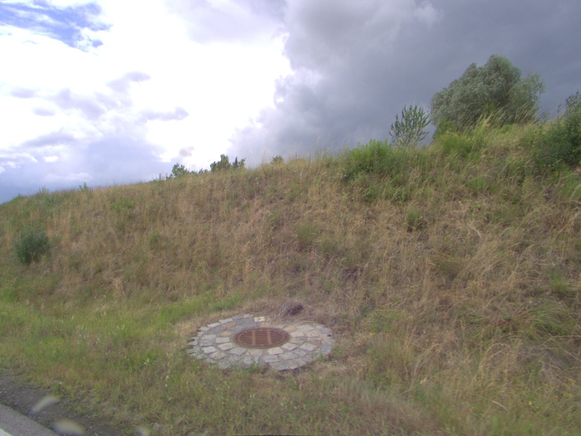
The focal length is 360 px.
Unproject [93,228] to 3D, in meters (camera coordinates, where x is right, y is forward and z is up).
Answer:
(-7.05, 12.44, -0.37)

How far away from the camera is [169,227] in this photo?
399 inches

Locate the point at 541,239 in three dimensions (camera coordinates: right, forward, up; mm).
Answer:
(4068, 6010, -341)

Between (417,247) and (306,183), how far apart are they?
13.6 feet

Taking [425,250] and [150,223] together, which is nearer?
[425,250]

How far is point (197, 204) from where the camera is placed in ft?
36.2

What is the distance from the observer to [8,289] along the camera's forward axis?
9284 millimetres

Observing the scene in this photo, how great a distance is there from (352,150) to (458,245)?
4.77 metres

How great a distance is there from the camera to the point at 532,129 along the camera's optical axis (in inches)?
330

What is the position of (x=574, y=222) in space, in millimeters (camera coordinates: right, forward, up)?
(4447, 5830, -66)

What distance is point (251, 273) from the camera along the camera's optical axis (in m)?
7.24

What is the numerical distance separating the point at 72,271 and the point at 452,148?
1063 centimetres

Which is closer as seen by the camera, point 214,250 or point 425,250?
point 425,250

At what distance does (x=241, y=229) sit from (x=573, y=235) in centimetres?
649

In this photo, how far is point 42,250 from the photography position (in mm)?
11826

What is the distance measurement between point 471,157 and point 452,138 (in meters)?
0.78

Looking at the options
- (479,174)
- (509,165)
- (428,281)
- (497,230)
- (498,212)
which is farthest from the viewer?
(479,174)

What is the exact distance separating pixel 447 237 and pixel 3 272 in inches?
496

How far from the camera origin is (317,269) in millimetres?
6794

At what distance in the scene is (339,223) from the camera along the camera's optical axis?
790 centimetres

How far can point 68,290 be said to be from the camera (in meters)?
9.00

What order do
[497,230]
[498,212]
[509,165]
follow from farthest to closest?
[509,165], [498,212], [497,230]

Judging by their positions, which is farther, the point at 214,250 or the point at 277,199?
the point at 277,199
